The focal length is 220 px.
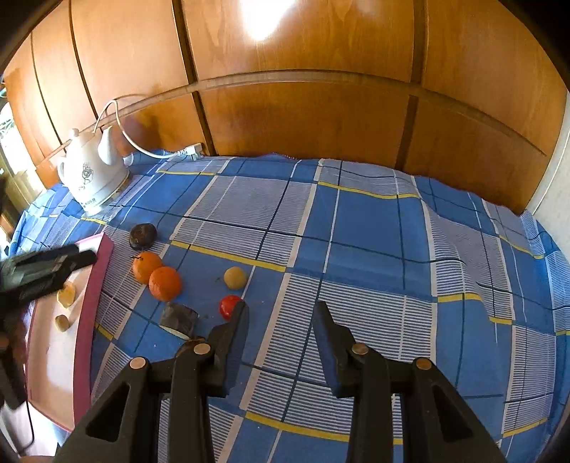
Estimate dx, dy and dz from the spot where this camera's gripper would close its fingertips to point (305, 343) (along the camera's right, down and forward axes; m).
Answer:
(0.022, 0.053, 0.063)

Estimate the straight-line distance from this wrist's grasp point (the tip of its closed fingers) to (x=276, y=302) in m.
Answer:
0.093

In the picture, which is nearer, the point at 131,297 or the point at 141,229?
the point at 131,297

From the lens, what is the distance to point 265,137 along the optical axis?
382mm

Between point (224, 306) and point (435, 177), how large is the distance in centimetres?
42.7

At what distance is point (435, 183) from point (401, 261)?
216 millimetres

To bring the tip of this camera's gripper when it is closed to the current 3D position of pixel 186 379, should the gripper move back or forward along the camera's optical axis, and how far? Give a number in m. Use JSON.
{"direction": "back", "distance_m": 0.071}

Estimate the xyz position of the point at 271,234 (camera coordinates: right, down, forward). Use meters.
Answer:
(-0.011, -0.018, 0.273)

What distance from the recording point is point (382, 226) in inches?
10.50

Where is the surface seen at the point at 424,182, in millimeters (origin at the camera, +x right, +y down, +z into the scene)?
(262, -121, 322)

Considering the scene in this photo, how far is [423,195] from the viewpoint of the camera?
0.989ft

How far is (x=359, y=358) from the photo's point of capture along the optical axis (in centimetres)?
7.1

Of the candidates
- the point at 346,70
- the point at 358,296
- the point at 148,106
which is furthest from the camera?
the point at 148,106

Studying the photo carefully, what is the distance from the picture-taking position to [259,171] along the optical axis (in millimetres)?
358

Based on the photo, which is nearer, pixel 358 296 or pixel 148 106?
pixel 358 296

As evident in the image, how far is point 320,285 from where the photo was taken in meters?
0.227

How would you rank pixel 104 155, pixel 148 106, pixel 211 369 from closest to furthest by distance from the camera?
pixel 211 369 → pixel 104 155 → pixel 148 106

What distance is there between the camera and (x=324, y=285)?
22.7 centimetres

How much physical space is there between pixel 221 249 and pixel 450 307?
0.925 ft

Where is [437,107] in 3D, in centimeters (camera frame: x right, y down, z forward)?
(25.7, -23.2, 23.2)

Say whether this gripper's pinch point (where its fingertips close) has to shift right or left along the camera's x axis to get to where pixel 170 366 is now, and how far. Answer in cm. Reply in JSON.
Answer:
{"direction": "left", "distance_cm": 4.4}

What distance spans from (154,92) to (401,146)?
51.2 cm

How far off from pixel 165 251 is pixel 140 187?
0.225 meters

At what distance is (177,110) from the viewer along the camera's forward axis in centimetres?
35.9

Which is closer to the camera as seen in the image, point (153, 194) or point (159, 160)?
point (153, 194)

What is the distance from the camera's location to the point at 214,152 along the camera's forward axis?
43.7 centimetres

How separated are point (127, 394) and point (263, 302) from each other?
0.176 m
